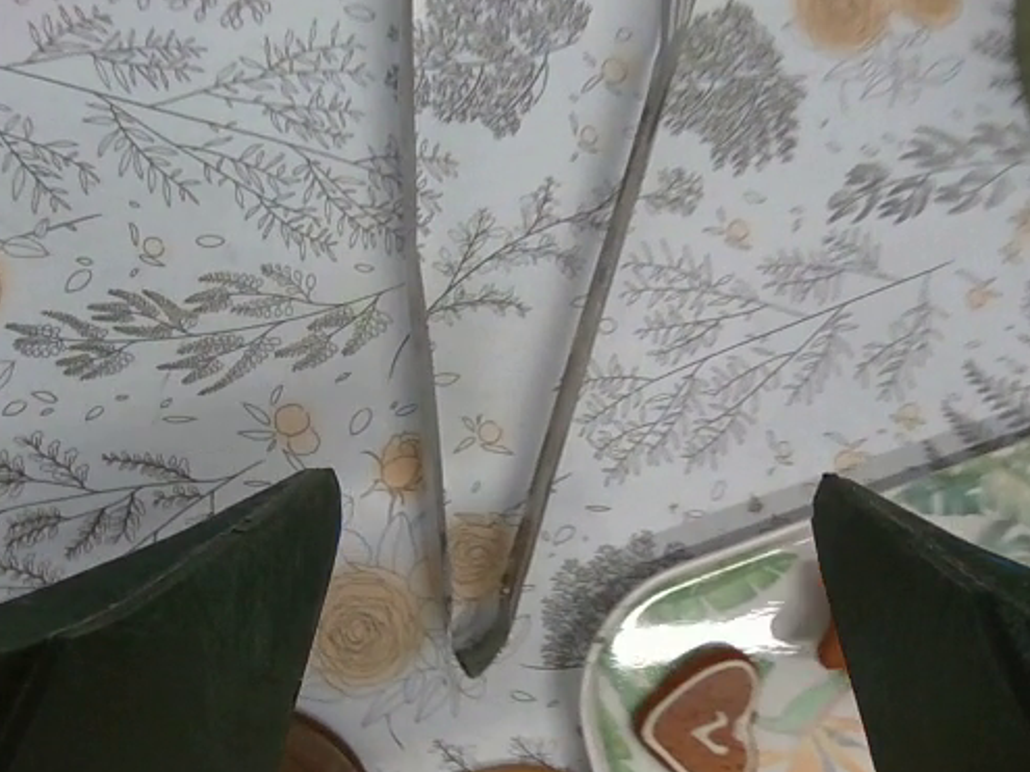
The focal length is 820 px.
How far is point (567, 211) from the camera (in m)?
0.284
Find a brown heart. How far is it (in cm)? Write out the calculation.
Location: (696, 714)
Edge pixels: (668, 768), (758, 679)
Size in pixels = √((758 - 668)² + (768 - 679)²) = 127 px
Actual size ≈ 4.4 cm
Distance = focal length · actual size / size in pixels = 820 · 4.4 / 127 = 28.4 cm
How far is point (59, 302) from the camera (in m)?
0.244
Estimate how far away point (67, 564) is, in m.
0.244
